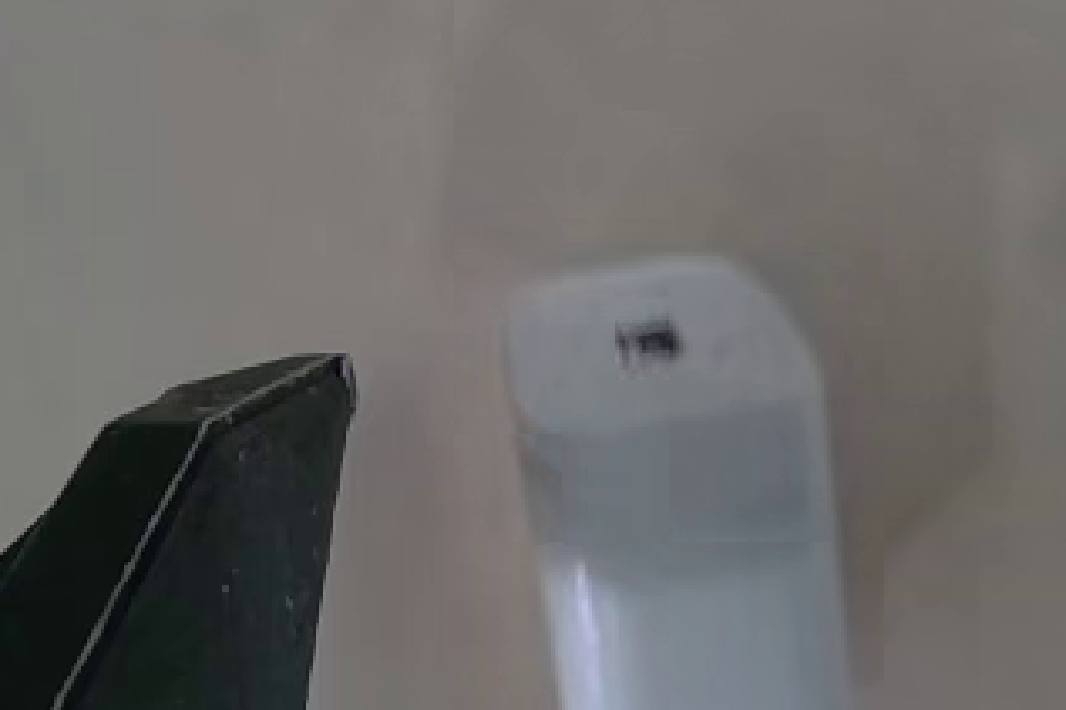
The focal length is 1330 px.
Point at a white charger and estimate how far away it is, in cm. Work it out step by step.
Position in the image: (680, 593)
Edges: (548, 635), (840, 590)
Span in the image = √((840 − 548)² + (635 − 590)²) = 295 px
Physical span ≈ 2.5 cm
Depth = focal length × physical span / span in the image = 1330 × 2.5 / 295 = 11.3 cm
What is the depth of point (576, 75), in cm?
12.3
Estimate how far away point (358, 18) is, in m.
0.119
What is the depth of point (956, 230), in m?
0.132
